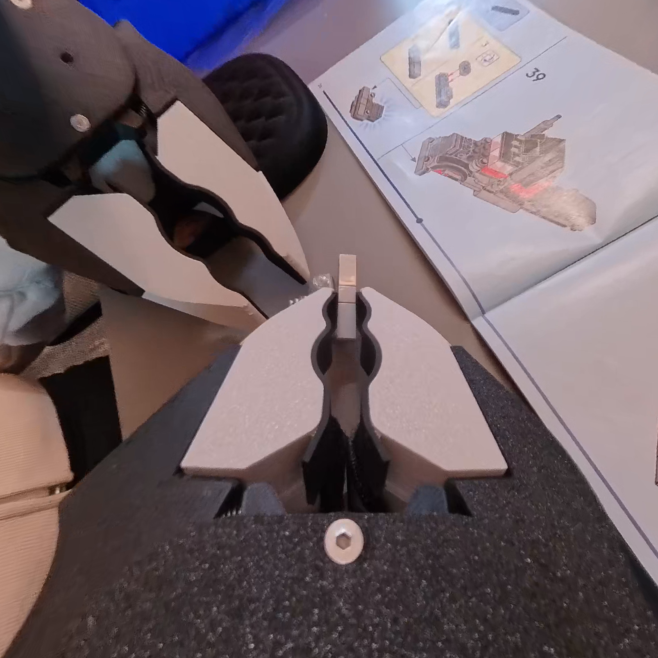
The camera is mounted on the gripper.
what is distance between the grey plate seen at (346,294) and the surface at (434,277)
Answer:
approx. 4.5 centimetres
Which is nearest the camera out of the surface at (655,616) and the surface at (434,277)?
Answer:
the surface at (655,616)
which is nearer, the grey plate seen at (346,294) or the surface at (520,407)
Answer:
the surface at (520,407)
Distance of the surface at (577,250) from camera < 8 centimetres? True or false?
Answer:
false
